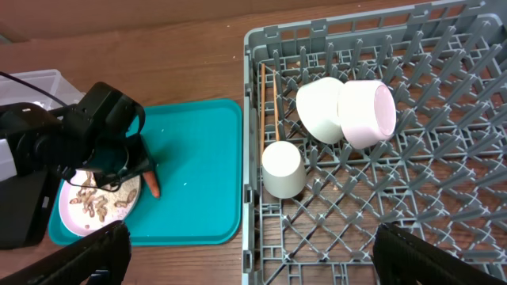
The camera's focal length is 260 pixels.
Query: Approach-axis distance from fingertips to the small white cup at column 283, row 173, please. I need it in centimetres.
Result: 24.2
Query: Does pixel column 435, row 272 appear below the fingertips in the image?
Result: yes
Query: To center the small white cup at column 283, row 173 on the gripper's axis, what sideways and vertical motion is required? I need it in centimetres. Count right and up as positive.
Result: 4.5, -12.2
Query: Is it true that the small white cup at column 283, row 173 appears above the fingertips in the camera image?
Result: yes
